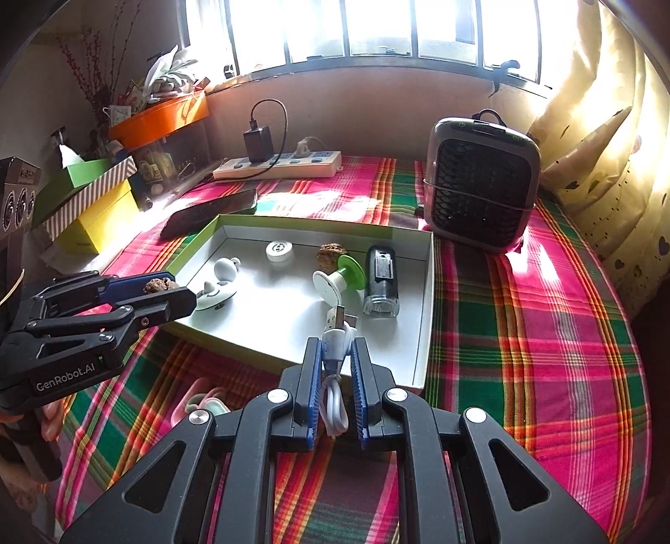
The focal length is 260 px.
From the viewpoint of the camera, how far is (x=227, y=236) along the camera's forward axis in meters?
0.299

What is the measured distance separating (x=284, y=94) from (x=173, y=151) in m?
0.294

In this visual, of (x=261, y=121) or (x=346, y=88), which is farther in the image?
(x=261, y=121)

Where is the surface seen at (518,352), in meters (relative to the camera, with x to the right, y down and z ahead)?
(0.148, 0.058, 0.162)

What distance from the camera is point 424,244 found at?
0.227 meters

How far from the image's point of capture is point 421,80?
0.376 metres

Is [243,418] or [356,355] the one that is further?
[356,355]

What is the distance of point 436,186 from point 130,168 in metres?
0.525

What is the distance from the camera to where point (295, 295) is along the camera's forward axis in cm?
22.7

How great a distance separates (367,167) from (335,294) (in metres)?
0.328

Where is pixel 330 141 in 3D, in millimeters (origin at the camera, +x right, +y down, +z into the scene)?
(-7, -313, 522)

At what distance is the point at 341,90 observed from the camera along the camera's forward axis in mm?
437

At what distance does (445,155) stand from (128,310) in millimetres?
269

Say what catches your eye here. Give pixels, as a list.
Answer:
- white USB cable (337, 347)

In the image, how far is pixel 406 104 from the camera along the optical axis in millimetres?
419

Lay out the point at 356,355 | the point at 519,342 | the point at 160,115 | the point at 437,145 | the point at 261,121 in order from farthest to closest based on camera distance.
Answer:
the point at 261,121 > the point at 160,115 > the point at 437,145 > the point at 519,342 > the point at 356,355

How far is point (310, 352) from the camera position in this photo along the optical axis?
105 millimetres

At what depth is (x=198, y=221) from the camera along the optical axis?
332 mm
